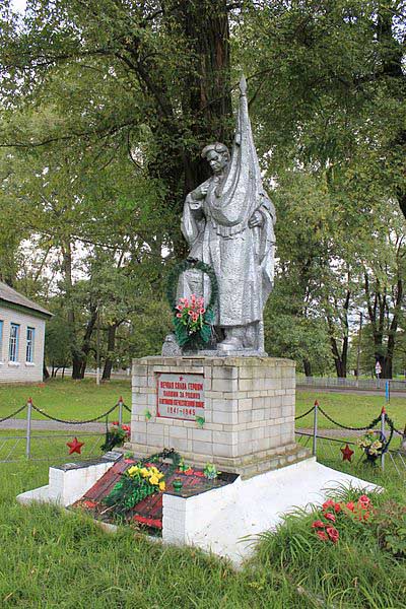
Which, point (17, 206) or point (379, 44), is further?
point (17, 206)

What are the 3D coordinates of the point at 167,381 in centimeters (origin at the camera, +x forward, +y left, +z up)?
(626, 41, -90)

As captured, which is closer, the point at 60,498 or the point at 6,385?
the point at 60,498

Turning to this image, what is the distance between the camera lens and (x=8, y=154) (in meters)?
27.1

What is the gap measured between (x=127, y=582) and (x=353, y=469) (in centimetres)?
504

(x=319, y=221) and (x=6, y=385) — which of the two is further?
(x=6, y=385)

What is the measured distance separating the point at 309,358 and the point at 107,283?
8.65 metres

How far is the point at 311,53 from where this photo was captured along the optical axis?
8.02 meters

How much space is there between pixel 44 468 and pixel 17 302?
17.1 meters

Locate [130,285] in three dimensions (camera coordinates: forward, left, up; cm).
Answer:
(1264, 171, 44)

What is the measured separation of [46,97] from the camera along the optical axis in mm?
10148

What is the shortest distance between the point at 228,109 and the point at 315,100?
1.49 m

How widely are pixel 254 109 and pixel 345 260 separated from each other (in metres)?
12.7

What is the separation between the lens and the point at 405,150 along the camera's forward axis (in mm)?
8805

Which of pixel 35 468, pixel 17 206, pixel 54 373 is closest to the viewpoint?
pixel 35 468

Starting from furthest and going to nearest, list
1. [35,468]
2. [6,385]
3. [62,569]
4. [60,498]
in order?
[6,385], [35,468], [60,498], [62,569]

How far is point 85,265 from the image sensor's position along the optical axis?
87.8 ft

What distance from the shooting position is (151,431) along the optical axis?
6344 millimetres

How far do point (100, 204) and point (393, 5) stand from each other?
19.6 ft

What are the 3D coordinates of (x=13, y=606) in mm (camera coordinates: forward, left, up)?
(3654, 1293, -2062)

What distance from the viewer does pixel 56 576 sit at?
4031 millimetres

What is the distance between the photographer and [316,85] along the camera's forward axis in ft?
29.8

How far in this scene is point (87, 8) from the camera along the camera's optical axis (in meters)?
7.37
